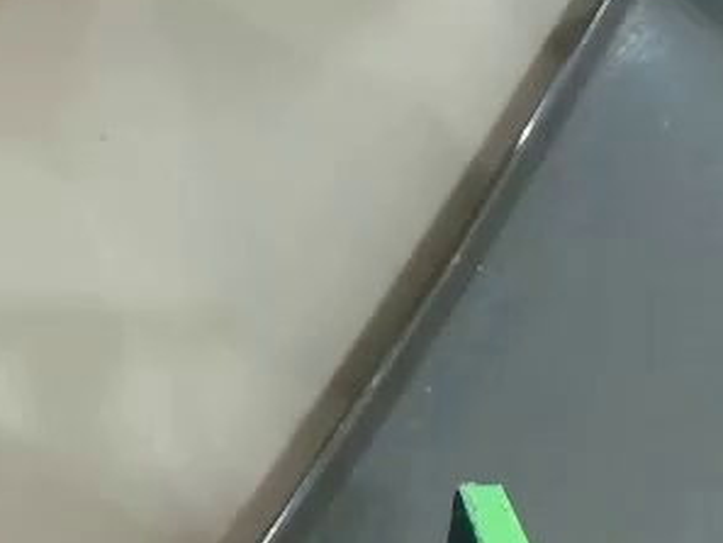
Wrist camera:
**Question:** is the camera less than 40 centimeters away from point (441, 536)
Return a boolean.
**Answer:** true

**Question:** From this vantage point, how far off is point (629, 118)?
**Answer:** About 30.5 centimeters from the camera.

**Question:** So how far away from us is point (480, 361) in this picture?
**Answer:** 27.4 centimeters, roughly.

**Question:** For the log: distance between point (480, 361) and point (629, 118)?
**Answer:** Just about 10.7 centimeters.

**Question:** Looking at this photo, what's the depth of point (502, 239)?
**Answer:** About 28.2 centimeters from the camera.

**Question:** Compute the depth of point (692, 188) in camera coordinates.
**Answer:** 31.1 centimeters from the camera.

